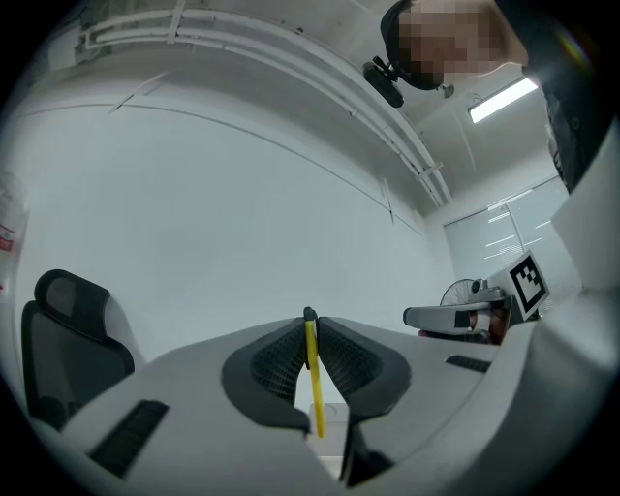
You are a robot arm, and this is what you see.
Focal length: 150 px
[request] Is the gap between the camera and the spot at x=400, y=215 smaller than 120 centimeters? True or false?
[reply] False
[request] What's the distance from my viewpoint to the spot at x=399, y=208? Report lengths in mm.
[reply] That's 1549 millimeters.
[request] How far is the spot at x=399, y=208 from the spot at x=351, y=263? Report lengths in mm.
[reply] 1214 millimeters or so.
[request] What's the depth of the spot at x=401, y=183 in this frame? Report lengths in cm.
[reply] Somewhere near 197.3 centimeters.
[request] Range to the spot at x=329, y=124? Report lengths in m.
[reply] Looks like 1.343 meters.
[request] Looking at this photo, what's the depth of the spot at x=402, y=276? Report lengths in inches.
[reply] It's roughly 45.5 inches from the lens.
